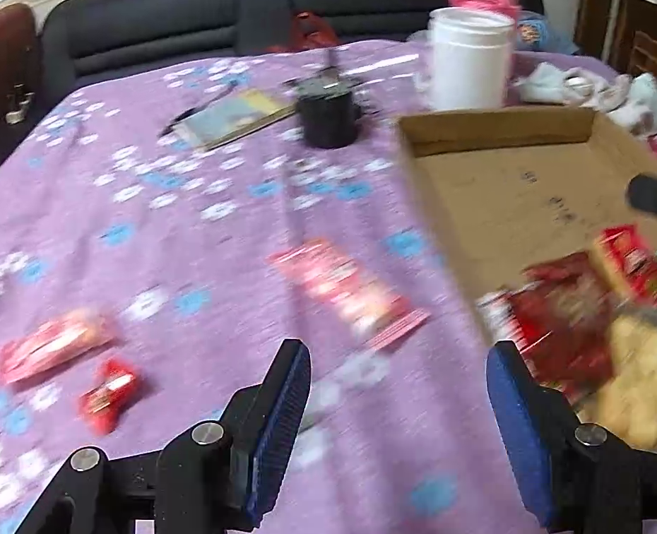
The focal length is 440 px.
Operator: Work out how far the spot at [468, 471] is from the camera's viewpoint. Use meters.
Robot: Depth: 0.179 meters.
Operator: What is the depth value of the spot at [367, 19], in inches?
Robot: It's 49.1 inches away.
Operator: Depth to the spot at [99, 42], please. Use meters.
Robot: Roughly 1.225 meters.
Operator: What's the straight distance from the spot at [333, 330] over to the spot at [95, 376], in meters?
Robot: The distance is about 0.150 meters.
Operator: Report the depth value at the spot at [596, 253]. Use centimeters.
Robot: About 24.1 centimeters from the camera.
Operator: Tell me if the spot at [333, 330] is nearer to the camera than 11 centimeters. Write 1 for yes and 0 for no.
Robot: 0
